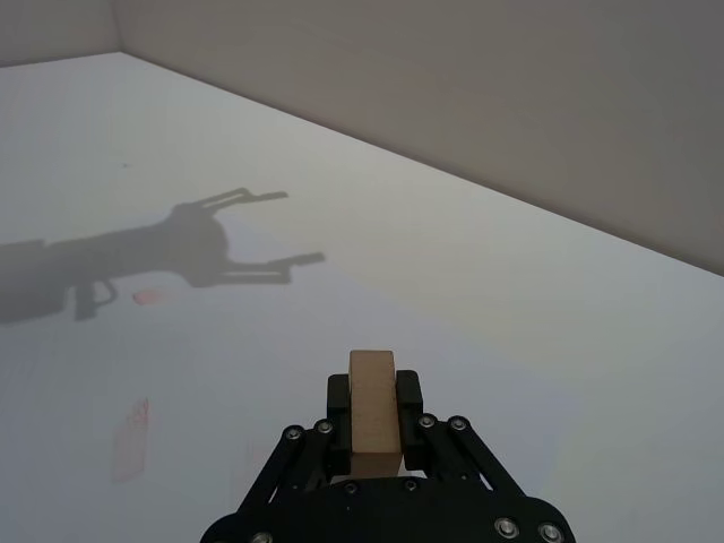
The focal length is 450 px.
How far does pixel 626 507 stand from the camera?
0.657 feet

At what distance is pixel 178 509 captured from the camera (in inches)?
7.25

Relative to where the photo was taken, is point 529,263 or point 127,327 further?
point 529,263

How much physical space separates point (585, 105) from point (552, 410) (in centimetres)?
23.2

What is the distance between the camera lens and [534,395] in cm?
23.8

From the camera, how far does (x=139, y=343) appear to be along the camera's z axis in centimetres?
24.2

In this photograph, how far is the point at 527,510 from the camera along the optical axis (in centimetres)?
10.1

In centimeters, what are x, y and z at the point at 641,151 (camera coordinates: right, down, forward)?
(20.4, -8.9, 32.4)

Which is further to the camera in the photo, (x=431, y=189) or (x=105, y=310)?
(x=431, y=189)

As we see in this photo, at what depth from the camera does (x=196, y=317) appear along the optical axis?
0.258 metres

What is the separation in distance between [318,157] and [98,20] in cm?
46.0

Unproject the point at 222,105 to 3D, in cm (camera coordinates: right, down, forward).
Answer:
(-16.0, -18.7, 49.9)

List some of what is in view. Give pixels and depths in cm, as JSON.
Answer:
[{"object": "stamp", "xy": [373, 411], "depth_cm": 15.5}]

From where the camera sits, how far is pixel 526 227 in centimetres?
35.0

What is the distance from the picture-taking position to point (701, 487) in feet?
0.686

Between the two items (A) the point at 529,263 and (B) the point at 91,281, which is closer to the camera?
(B) the point at 91,281

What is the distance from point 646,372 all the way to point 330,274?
7.72 inches

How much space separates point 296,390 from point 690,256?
1.021 ft
